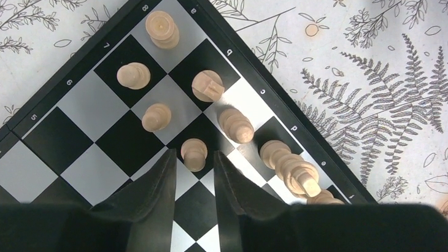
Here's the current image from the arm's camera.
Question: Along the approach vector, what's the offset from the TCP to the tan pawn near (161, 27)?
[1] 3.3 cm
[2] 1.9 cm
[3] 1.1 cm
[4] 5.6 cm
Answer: 1

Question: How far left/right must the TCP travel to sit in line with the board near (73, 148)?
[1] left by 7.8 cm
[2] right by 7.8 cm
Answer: 1

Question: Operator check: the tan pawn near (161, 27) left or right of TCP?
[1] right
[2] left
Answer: 2

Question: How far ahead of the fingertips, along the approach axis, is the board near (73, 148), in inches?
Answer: 0.5 in.

